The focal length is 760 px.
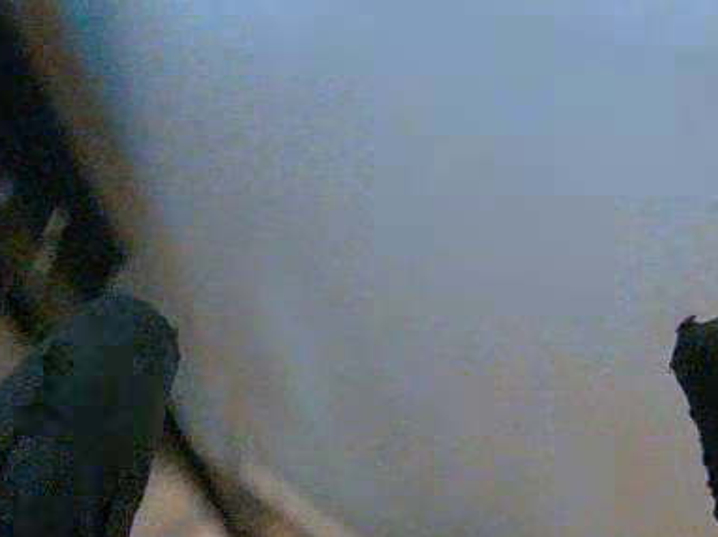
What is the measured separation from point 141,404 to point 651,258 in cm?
19.3

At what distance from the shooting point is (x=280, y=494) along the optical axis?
0.727 m

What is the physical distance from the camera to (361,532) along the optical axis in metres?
0.618

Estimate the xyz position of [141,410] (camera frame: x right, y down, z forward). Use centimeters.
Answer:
(-2.4, 1.6, 8.6)

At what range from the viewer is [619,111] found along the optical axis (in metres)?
0.211

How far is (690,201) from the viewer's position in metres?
0.215

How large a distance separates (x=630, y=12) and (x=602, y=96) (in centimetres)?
2.7

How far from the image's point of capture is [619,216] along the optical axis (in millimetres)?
236

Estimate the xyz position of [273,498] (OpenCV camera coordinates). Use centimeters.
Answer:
(-8.2, 22.3, 73.7)

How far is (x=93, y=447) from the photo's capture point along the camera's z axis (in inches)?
2.93

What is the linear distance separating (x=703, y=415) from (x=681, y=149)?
0.128 metres

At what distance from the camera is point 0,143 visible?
37.5 cm

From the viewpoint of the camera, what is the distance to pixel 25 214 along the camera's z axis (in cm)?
40.4

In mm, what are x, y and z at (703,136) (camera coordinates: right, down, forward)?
(91, -35, 199)

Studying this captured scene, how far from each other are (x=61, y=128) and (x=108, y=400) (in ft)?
1.161

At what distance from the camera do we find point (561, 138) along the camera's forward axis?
0.231 meters
